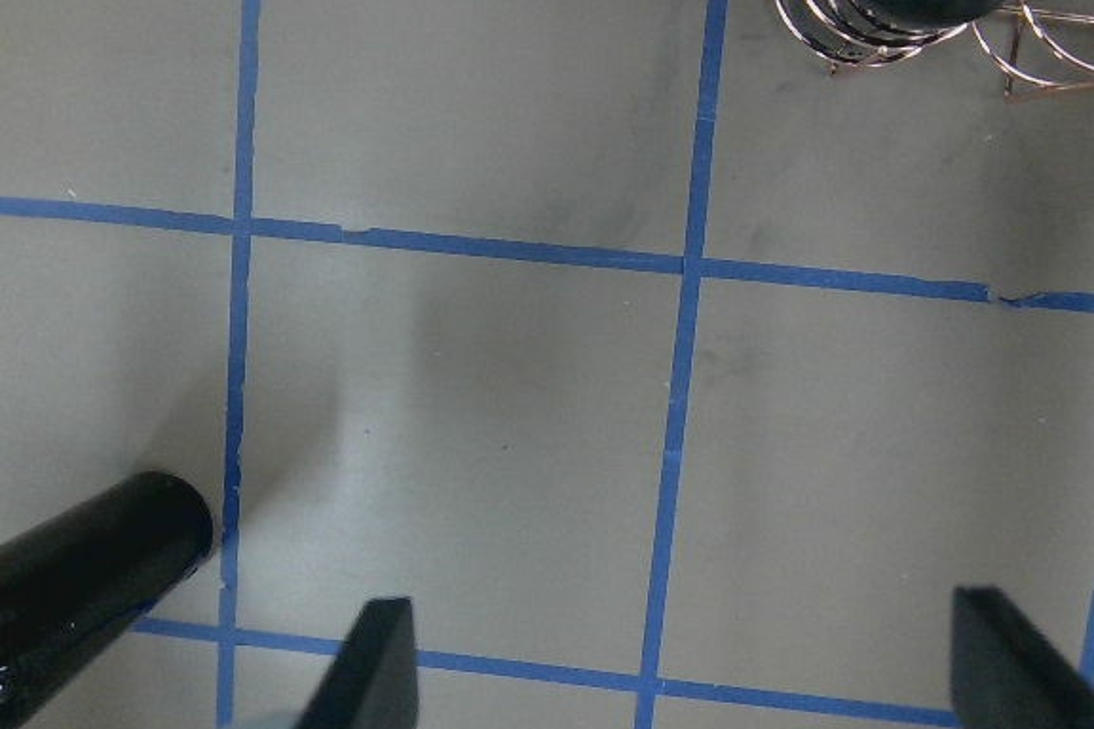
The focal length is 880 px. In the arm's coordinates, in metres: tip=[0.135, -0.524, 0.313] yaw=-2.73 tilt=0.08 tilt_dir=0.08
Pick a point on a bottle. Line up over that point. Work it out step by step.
Bottle: at (90, 570)
Going straight down, the gripper lands at: (678, 355)
Gap right in the image ≈ -0.268 m
Gap up in the image ≈ -0.083 m
Image right, in the arm's axes = (cos(yaw), sin(yaw)) = (cos(-2.73), sin(-2.73)) = (-0.916, -0.400)
Image up, in the arm's axes = (-sin(yaw), cos(yaw)) = (0.400, -0.916)
Move = gap right × image right + gap up × image up = -0.268 × (-0.916, -0.400) + (-0.083) × (0.400, -0.916) = (0.212, 0.183) m
Target = tip + move = (0.135, -0.524) + (0.212, 0.183) = (0.347, -0.341) m
Length of the move = √(0.212² + 0.183²) = 0.280 m
Already lined up (within 0.02 m)? 0.280 ≥ 0.02, so no
